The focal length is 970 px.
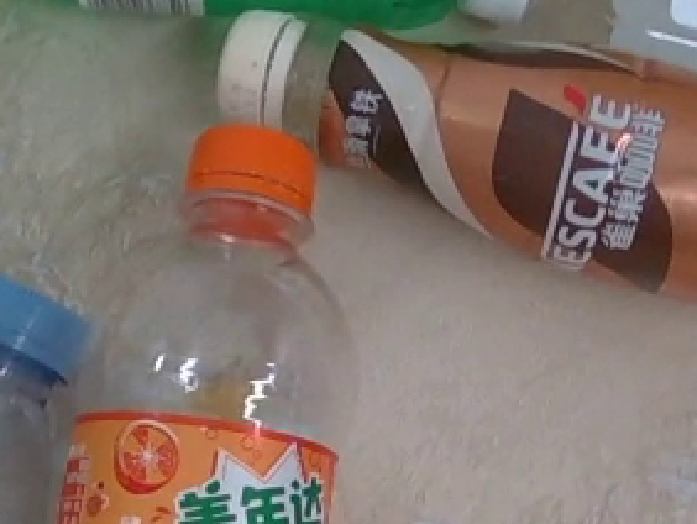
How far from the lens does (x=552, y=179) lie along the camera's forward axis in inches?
8.99

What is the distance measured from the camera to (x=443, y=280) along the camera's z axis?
0.268m

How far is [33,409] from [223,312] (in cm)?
4.8

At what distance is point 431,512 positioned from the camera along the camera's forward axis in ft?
0.806

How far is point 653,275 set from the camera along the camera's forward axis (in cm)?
23.6

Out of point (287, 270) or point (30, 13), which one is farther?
point (30, 13)

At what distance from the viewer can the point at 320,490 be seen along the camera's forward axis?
202 mm

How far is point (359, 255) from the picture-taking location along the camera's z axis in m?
0.268

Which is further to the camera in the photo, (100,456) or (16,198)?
(16,198)

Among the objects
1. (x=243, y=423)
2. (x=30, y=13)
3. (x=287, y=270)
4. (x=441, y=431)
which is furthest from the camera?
(x=30, y=13)

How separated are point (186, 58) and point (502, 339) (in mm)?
118

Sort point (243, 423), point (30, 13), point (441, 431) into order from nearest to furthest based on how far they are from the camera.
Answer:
1. point (243, 423)
2. point (441, 431)
3. point (30, 13)

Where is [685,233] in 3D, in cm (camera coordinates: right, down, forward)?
(8.0, -0.7, 22.3)

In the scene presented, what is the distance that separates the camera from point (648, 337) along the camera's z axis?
0.268 meters

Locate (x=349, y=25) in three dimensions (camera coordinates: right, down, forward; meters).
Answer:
(0.001, -0.060, 0.259)

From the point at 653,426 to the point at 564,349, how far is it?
0.108 ft

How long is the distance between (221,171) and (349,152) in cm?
3.7

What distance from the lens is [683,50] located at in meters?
0.258

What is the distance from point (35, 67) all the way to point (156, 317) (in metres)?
0.101

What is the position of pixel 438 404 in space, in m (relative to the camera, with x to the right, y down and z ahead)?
(0.024, 0.038, 0.256)

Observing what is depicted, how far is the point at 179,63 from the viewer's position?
0.282 metres

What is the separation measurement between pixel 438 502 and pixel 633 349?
7.2cm
